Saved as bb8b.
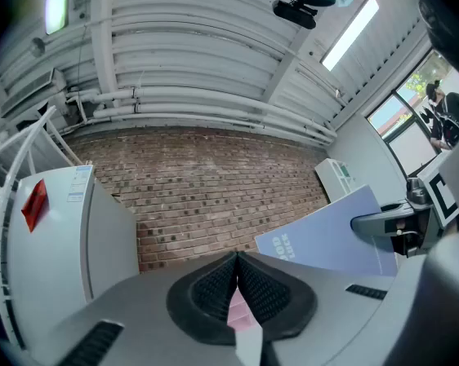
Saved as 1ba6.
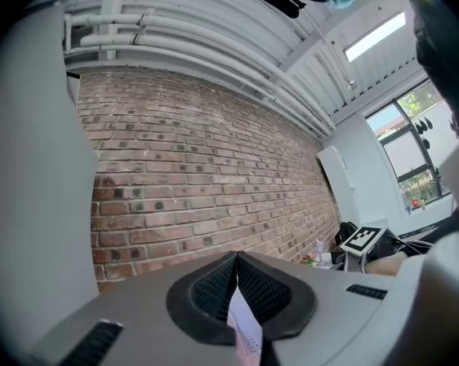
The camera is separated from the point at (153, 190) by 47.1 centimetres.
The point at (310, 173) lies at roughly 131.3 centimetres from the camera.
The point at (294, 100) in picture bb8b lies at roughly 168.0 centimetres from the camera.
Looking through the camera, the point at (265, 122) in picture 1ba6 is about 122.2 centimetres away.
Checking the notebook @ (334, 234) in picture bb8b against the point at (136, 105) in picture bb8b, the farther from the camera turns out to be the point at (136, 105) in picture bb8b.
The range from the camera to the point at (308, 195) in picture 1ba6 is 109.2 centimetres.
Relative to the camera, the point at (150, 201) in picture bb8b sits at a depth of 86.7 centimetres.
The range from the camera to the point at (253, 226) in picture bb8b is 101.5 centimetres.
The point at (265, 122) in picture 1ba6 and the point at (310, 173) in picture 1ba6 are 78.9 centimetres apart.
